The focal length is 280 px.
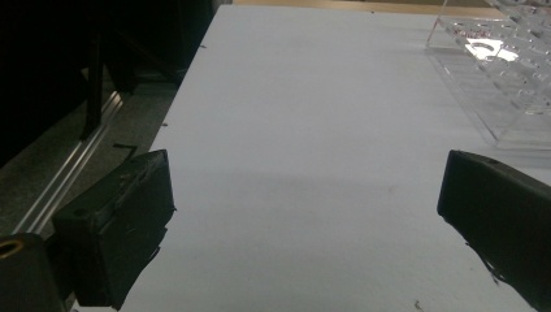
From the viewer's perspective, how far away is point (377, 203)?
0.542 ft

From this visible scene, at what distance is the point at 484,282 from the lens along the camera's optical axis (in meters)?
0.135

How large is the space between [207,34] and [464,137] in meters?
0.268

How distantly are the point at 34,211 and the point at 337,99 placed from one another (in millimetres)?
1050

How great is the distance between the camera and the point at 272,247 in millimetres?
144

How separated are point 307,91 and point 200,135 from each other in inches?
3.92

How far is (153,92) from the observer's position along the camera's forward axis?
52.05 inches

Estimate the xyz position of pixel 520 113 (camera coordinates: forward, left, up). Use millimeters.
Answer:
(178, -156, 27)

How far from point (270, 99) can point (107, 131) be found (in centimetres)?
111.5

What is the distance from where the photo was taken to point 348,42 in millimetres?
310

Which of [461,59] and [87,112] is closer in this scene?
[461,59]

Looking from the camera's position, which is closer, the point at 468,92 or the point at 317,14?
the point at 468,92

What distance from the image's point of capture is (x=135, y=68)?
1.300 meters

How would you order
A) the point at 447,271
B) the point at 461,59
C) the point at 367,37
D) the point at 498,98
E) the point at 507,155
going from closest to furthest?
the point at 447,271 < the point at 507,155 < the point at 498,98 < the point at 461,59 < the point at 367,37

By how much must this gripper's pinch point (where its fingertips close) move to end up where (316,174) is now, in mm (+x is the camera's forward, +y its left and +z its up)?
(67, -16, -10)

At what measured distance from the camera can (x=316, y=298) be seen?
0.128 metres

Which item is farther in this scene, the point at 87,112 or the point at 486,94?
the point at 87,112

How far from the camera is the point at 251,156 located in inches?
7.35

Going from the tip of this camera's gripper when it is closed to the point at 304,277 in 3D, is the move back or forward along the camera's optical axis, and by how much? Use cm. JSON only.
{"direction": "forward", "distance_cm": 2.3}

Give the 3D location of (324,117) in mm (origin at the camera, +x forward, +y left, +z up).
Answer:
(218, -38, 30)

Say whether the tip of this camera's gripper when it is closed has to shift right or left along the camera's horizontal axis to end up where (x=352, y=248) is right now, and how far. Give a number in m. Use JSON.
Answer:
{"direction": "right", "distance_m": 0.030}

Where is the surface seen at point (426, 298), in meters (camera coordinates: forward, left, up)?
(0.130, -0.070, -0.066)

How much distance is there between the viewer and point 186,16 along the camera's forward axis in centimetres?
117.9

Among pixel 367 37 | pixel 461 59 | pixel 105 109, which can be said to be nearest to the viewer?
pixel 461 59

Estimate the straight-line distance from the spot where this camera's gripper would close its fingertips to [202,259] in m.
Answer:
0.072

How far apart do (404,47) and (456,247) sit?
235mm

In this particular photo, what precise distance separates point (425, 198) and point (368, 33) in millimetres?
233
